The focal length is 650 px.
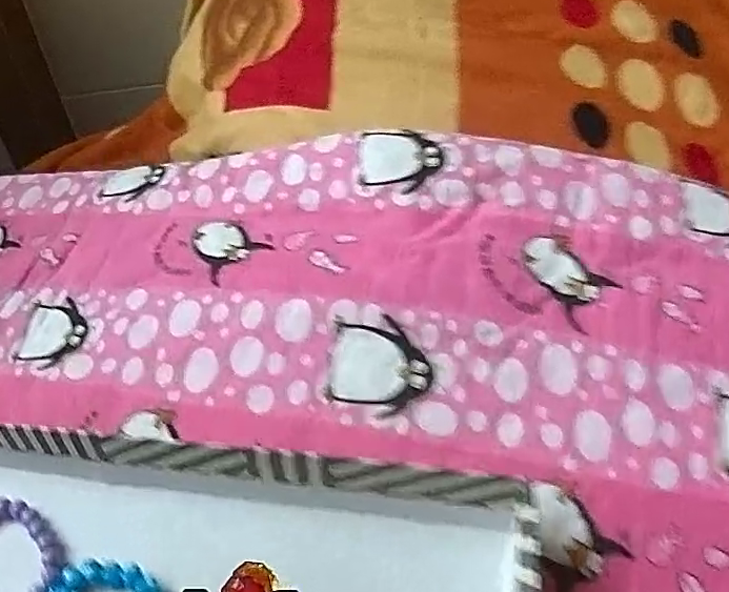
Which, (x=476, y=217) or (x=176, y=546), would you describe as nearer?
(x=176, y=546)

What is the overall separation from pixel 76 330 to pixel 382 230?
0.185 meters

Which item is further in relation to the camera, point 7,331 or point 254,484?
point 7,331

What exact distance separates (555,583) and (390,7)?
379 mm

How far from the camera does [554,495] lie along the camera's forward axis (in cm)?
26.3

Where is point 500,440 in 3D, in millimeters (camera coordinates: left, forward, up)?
(-62, 285, -62)

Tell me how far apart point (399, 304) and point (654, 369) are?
0.133 metres

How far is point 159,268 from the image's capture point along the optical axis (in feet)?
1.228

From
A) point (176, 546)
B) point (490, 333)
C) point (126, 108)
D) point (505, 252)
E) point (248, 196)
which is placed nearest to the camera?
point (176, 546)

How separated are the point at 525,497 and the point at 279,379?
0.448 ft

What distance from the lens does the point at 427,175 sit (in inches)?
14.69

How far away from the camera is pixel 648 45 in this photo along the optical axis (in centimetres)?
40.5

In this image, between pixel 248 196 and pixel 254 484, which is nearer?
pixel 254 484

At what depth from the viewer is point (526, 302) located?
326 mm

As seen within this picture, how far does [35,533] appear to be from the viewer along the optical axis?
0.814ft

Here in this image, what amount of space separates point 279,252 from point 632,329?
0.643 ft

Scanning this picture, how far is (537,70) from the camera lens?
412 mm

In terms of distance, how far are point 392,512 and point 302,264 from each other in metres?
0.155

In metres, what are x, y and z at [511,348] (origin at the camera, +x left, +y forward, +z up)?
(-0.072, 0.311, -0.023)

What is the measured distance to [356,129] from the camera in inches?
16.32

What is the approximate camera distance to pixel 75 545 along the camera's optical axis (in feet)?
0.818

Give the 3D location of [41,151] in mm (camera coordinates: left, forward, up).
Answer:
(394, 741, 201)

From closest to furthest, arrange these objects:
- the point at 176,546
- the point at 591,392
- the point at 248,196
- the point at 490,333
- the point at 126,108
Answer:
the point at 176,546 < the point at 591,392 < the point at 490,333 < the point at 248,196 < the point at 126,108
